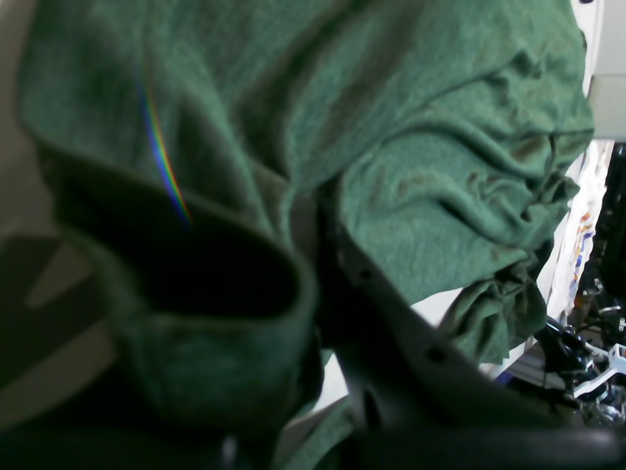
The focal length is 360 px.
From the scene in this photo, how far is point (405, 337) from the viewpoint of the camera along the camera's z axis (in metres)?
0.069

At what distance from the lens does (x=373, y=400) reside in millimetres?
78

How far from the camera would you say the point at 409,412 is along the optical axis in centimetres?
6.3

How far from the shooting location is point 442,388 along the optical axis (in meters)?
0.058
